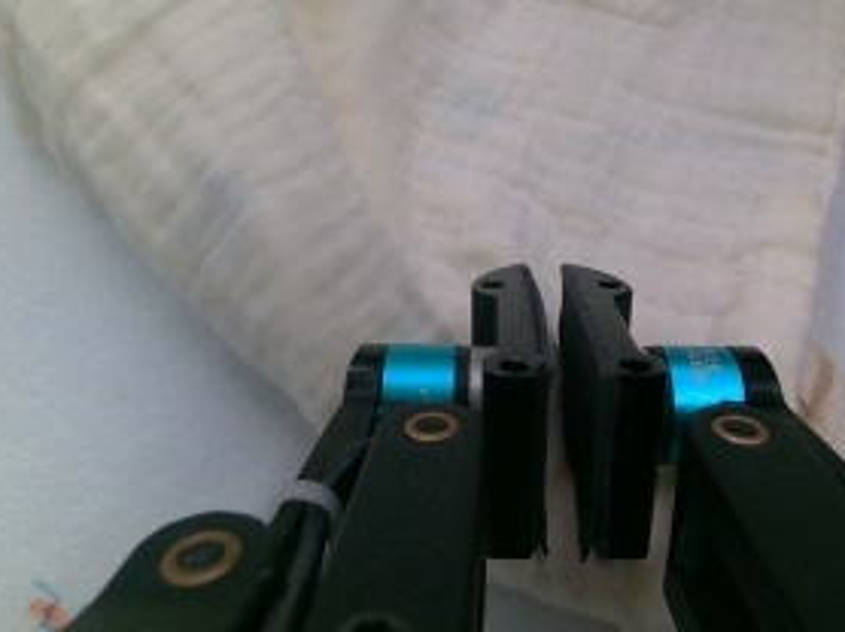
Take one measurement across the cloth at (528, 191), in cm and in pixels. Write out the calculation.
True size ≈ 14.1 cm
Edge pixels: (89, 191), (831, 191)
Apparent size = 831 - 89 = 742 px
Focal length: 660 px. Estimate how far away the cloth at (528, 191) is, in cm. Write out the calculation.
Distance from the camera = focal length · true size / apparent size = 660 · 14.1 / 742 = 12.5 cm
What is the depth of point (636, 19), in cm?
15.7
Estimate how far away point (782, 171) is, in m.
0.140
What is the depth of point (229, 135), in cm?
10.4
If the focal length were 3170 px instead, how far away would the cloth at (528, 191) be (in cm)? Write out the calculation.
Distance from the camera = focal length · true size / apparent size = 3170 · 14.1 / 742 = 60.2 cm
